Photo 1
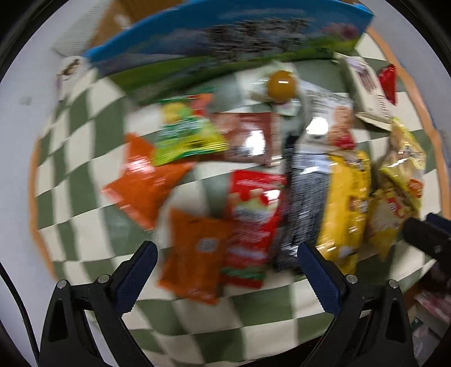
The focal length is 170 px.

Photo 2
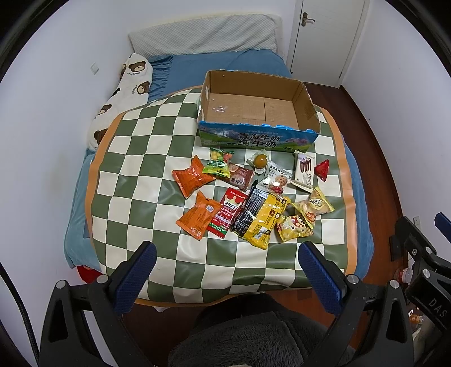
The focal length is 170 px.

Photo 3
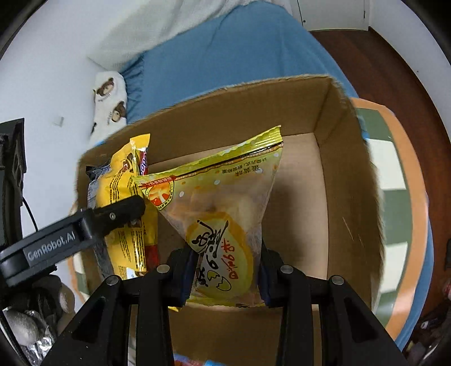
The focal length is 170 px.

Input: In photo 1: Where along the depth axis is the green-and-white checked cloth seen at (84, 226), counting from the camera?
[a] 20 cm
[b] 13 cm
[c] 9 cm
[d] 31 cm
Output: a
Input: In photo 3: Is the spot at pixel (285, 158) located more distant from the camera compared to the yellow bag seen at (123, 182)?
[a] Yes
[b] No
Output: a
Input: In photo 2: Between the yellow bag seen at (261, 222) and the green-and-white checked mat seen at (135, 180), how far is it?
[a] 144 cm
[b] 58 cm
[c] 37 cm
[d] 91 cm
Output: c
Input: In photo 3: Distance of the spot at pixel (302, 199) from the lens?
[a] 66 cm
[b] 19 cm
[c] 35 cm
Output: b
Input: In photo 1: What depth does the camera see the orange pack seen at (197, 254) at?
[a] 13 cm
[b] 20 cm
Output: b
